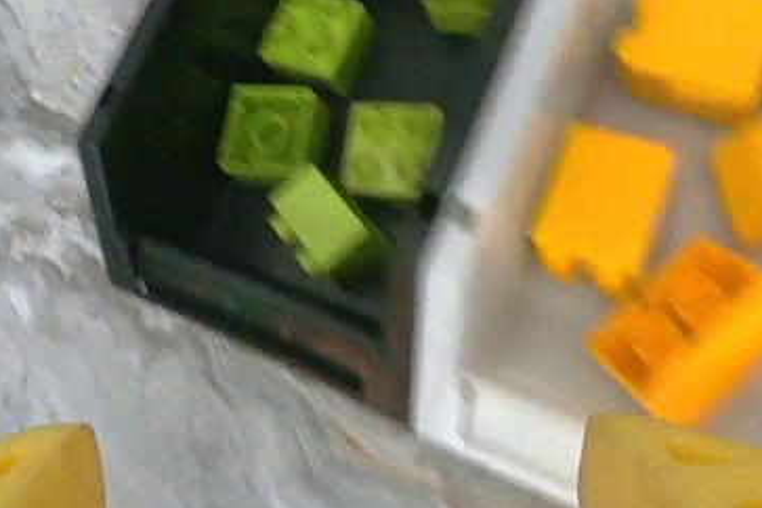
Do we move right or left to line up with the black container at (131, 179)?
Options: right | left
left
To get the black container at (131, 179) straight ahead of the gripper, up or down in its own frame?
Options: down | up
down
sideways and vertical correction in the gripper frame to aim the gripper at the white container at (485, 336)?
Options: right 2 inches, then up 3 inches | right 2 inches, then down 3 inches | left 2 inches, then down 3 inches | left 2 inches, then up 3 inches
right 2 inches, then down 3 inches
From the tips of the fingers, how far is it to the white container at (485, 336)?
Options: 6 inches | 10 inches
6 inches
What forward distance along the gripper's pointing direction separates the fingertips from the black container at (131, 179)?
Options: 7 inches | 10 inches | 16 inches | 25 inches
7 inches
